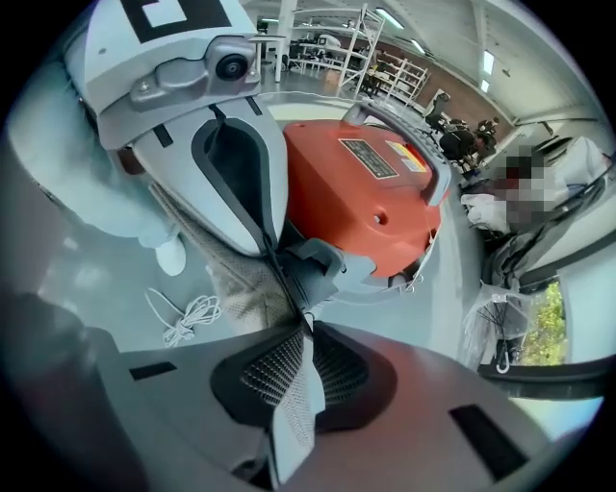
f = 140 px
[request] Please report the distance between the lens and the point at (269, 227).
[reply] 10.3 centimetres from the camera.
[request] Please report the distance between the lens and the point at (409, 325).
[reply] 48.0 centimetres from the camera.
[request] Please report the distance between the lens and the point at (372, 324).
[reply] 46.5 centimetres from the camera.
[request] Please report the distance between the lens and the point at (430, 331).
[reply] 48.0 centimetres from the camera.
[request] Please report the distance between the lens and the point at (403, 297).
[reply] 51.8 centimetres from the camera.
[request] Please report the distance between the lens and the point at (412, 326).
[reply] 48.0 centimetres from the camera.
